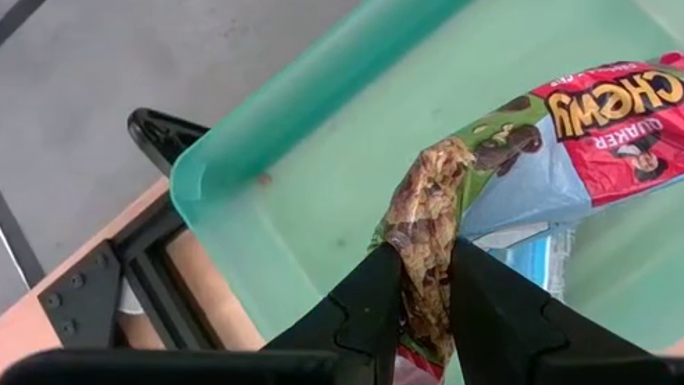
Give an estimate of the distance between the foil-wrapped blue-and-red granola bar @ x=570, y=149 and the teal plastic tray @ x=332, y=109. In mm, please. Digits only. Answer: 178
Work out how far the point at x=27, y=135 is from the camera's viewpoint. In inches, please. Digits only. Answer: 55.1
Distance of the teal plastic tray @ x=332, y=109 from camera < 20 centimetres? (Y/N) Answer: N
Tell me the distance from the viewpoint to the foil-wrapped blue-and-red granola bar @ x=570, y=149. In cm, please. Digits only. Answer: 10.3
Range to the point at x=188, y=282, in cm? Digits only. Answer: 28.8
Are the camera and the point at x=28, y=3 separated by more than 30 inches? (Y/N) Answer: Y
